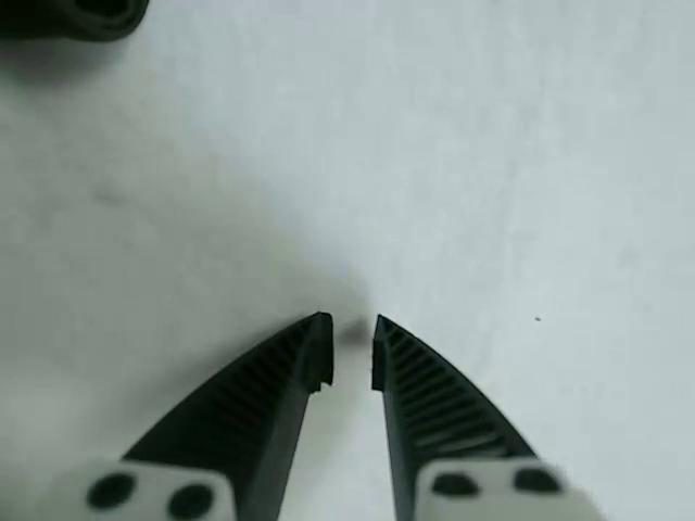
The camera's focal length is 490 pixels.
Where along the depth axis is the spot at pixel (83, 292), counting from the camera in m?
Approx. 0.116 m
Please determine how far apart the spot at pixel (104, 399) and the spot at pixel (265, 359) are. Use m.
Approx. 0.044 m
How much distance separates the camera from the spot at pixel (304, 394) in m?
Approx. 0.115 m
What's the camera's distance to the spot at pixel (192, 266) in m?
Approx. 0.120 m
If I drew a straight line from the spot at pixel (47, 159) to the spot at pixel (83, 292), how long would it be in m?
Approx. 0.032 m
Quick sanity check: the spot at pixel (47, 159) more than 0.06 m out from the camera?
Yes
